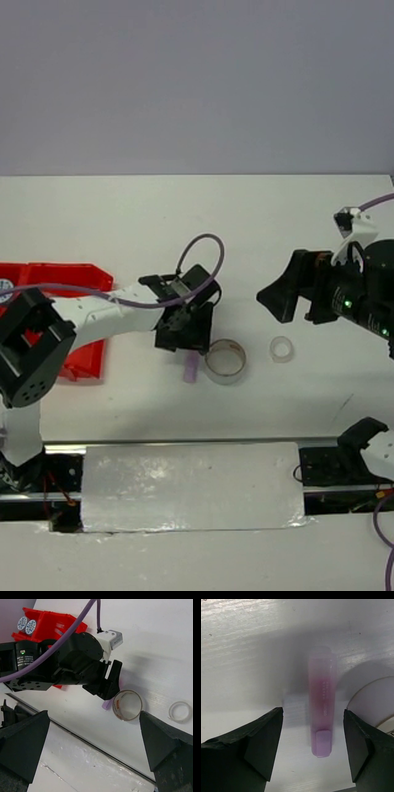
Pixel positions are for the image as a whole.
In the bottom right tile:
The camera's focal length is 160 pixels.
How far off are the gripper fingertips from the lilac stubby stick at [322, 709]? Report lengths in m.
0.010 m

